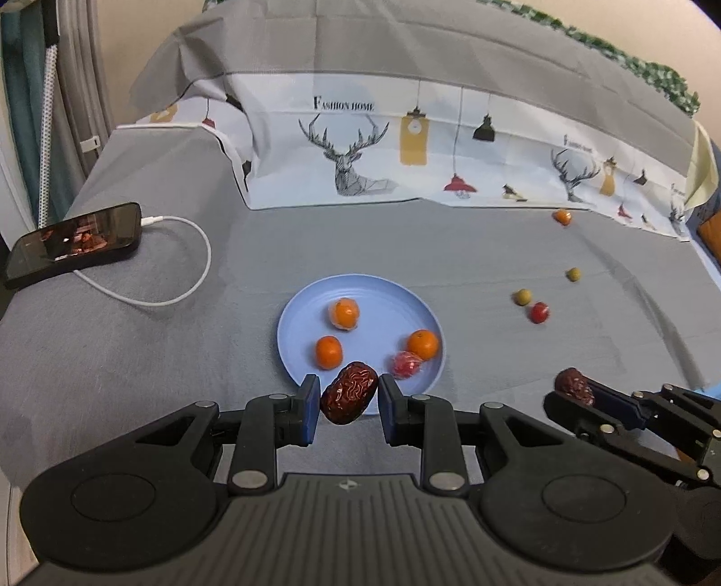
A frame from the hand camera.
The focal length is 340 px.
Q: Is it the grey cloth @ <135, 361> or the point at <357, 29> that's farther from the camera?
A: The point at <357, 29>.
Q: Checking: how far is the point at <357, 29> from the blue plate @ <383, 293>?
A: 53.0 centimetres.
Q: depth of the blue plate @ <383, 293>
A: 44.7 centimetres.
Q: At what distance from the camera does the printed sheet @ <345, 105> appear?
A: 59.8 centimetres.
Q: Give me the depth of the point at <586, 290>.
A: 51.4 centimetres.
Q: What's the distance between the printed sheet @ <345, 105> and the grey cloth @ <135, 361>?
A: 60.1 centimetres.
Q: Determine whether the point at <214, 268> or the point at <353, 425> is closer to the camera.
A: The point at <353, 425>.
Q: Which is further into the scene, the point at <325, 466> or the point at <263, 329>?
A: The point at <263, 329>.
